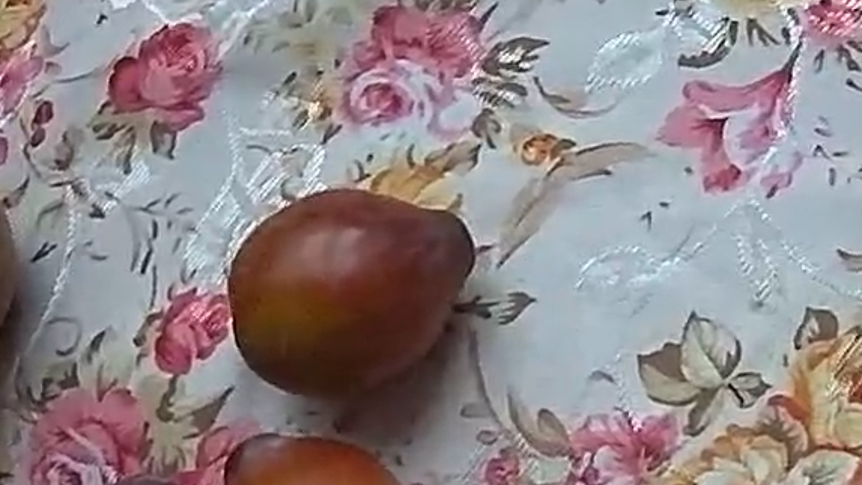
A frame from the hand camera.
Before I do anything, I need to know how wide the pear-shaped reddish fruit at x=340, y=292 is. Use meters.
The pear-shaped reddish fruit at x=340, y=292 has a width of 0.04 m.
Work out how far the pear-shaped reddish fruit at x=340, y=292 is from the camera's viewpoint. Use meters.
Relative to the camera, the pear-shaped reddish fruit at x=340, y=292 sits at a depth of 0.18 m.
